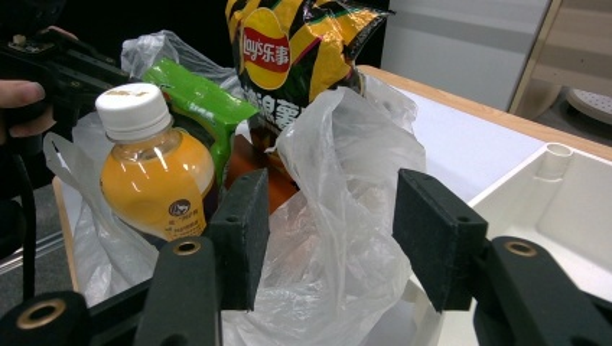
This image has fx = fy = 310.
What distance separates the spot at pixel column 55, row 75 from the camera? approximately 22.8cm
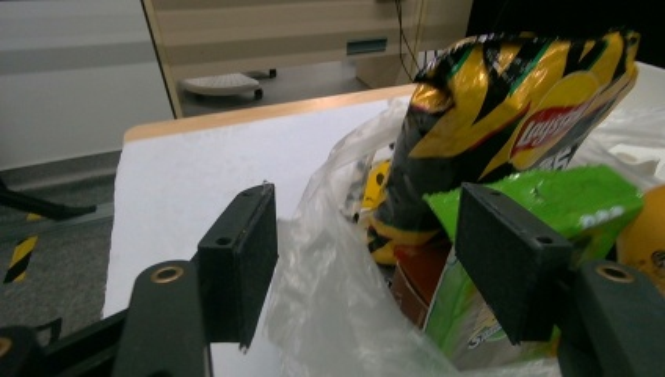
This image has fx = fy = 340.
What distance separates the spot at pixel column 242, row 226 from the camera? approximately 7.5cm
